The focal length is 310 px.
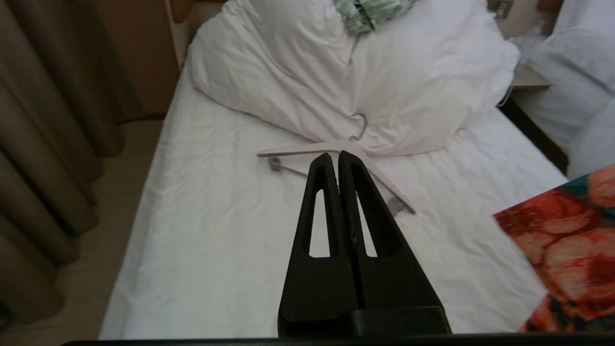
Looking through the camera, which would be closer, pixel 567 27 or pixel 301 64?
pixel 301 64

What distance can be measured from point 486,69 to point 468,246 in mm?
582

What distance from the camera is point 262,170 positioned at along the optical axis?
84.6cm

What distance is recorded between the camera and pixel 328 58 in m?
0.82

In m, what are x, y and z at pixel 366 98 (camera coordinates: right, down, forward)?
(0.163, -0.215, 0.861)

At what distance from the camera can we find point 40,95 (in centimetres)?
110.4

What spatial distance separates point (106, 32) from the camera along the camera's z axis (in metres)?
1.42

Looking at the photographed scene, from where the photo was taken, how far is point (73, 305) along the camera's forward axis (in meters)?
1.16

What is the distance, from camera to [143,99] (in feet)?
5.52

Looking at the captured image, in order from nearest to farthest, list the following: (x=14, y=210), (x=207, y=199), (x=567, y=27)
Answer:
(x=207, y=199) → (x=14, y=210) → (x=567, y=27)

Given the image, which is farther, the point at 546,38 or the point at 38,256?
the point at 546,38

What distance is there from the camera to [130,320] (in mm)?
549

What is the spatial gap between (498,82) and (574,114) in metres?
0.70

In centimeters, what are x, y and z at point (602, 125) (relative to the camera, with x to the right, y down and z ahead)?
(111.2, -19.1, 116.1)

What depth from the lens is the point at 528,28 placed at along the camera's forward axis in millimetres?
1737

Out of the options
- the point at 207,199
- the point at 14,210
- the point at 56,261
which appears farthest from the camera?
the point at 56,261

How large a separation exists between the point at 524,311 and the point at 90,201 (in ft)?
5.50

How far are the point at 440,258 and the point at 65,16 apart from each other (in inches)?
62.62

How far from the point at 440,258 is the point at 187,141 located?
0.73m

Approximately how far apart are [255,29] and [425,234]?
74.4cm

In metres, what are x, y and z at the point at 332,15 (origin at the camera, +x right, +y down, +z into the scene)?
(0.061, -0.407, 0.783)

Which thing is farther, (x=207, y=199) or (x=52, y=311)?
(x=52, y=311)

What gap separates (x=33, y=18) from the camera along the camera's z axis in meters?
1.11
